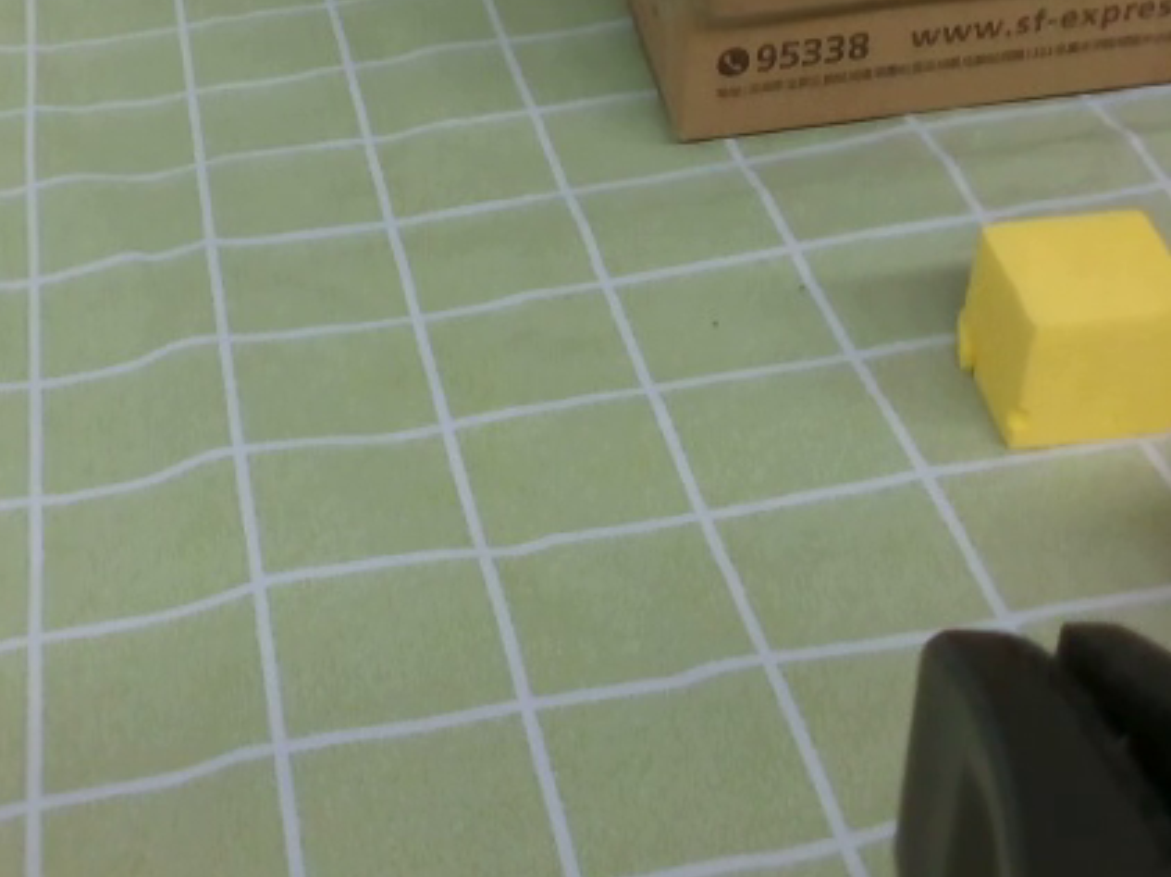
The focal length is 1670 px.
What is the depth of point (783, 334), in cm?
39.2
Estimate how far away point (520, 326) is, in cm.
40.2
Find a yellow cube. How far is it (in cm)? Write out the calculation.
Pixel: (1080, 326)
Opposite edges: (1073, 214), (1090, 443)
Apparent size = √((1090 - 1073)² + (443 - 214)²) = 230 px
Real size ≈ 4.9 cm
Distance = focal length · real size / apparent size = 1670 · 4.9 / 230 = 35.6 cm
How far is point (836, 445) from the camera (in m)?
0.363
